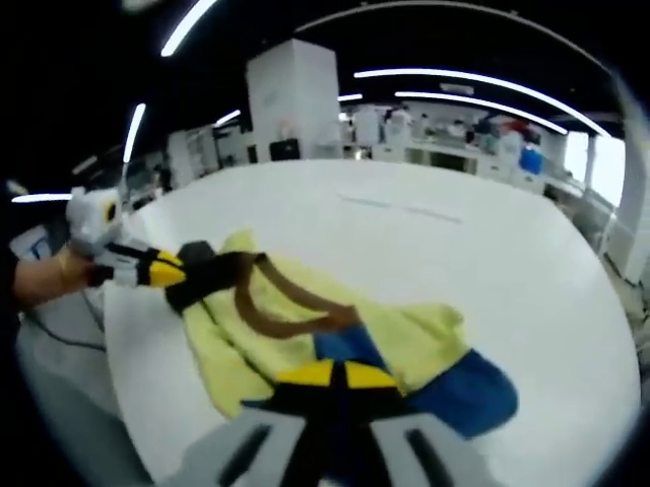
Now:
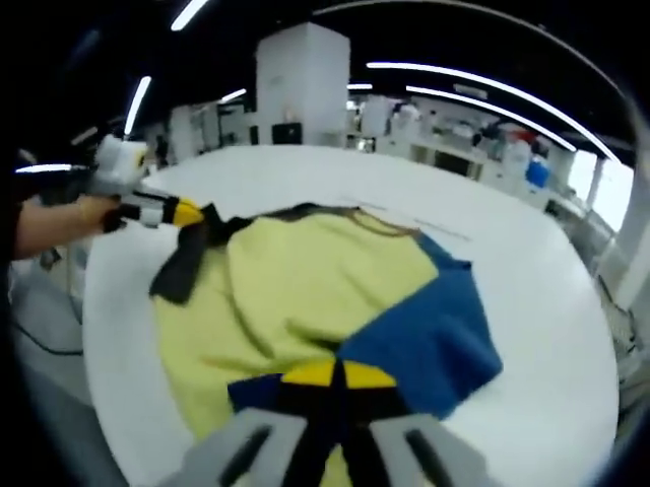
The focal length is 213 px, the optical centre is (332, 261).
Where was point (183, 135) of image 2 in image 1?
[182, 161]
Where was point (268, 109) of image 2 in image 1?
[264, 127]
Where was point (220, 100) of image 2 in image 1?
[215, 124]
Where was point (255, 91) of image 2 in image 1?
[249, 111]
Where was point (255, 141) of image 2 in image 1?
[254, 160]
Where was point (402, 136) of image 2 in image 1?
[397, 142]
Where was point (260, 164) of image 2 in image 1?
[262, 181]
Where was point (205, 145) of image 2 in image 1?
[205, 169]
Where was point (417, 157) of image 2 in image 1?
[414, 160]
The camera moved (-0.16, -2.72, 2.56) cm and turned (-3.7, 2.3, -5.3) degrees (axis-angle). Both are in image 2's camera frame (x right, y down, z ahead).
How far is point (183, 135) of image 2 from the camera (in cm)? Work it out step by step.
In image 1: (182, 161)
Lens distortion: too large to triangulate
Depth by eye ≈ 403.7 cm
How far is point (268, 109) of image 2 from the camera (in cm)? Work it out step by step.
In image 1: (264, 127)
Lens distortion: too large to triangulate
Depth by eye ≈ 235.8 cm
